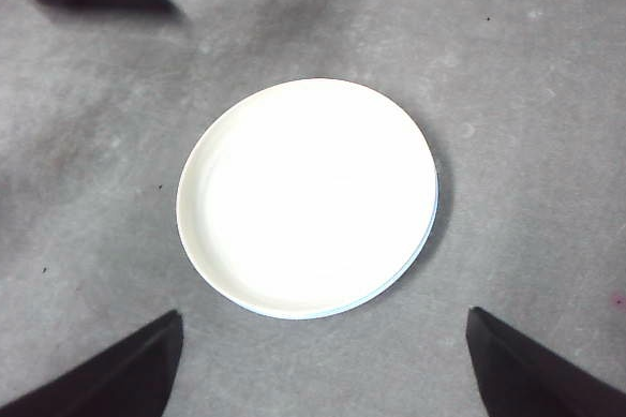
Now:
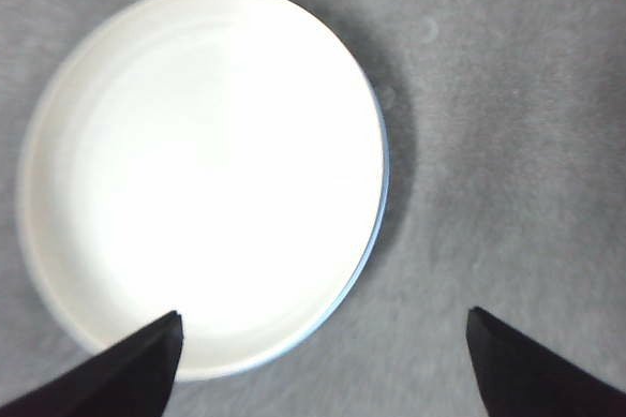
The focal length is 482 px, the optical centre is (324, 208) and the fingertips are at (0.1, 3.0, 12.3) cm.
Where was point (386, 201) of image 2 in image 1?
[431, 227]
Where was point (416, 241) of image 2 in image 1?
[448, 258]
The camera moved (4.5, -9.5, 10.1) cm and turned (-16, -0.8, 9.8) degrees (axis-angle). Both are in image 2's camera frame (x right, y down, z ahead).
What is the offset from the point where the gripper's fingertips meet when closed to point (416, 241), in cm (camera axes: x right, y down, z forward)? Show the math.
Match in image 1: (448, 258)
Lens distortion: small
Without the rotation = (448, 258) rotated by (16, 0.8, -9.8) degrees = (452, 100)
Shift in y = 100 - 241 = -141 px
Pixels from centre = 100 - 208 = -108 px
Depth = (focal length * move down - pixels from centre * move ahead) / shift = (482 * (-9.5) - (-108) * 10.1) / (-141) = (-4579 - (-1090.8)) / (-141) = -3488.2 / (-141) = 24.7 cm
Right of the camera = (x - centre x) * depth / focal length = (416 - 324) * 24.7 / 482 = 4.7 cm
Down from the camera = (y - centre y) * depth / focal length = (241 - 208) * 24.7 / 482 = 1.7 cm
Offset = (right, down, depth) - fingertips = (4.7, 1.7, 24.7) - (0.1, 3.0, 12.3) = (4.6, -1.3, 12.4) cm
Would closing now pinch that exact spot? no
